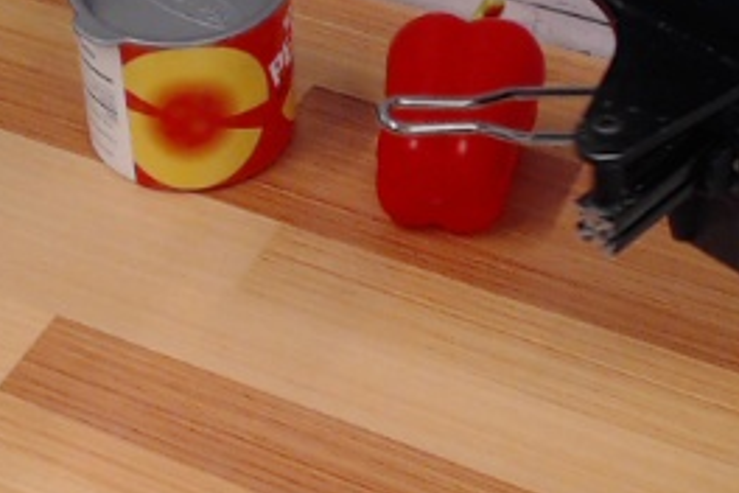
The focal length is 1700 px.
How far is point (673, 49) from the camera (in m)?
0.340
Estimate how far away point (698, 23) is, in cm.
34.1
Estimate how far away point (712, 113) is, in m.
0.343
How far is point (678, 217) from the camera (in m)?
0.386
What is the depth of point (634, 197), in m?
0.339
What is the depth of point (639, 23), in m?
0.346
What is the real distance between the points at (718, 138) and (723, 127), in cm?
0.4
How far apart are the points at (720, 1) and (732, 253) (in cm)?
7.1
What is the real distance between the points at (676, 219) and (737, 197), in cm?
3.3
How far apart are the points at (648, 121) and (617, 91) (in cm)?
1.1
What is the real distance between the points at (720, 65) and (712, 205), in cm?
5.0
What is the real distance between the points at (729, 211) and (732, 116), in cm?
3.5
